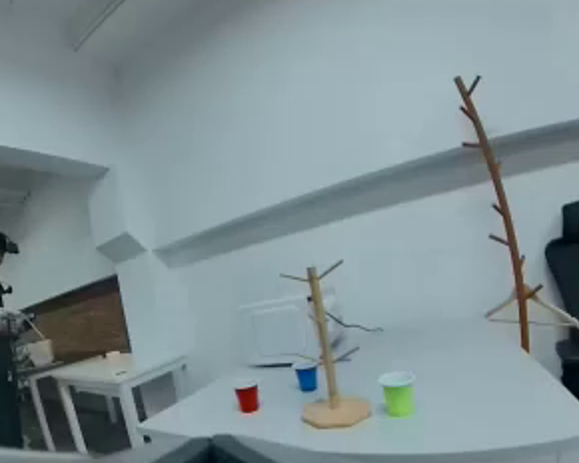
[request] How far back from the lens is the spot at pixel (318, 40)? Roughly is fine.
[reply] 1.6 meters.
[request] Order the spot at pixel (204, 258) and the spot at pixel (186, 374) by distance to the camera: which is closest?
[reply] The spot at pixel (186, 374).
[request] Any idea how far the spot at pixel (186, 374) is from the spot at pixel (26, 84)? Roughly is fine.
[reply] 2.2 meters.
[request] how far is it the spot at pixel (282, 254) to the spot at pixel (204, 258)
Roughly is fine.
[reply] 0.6 meters.
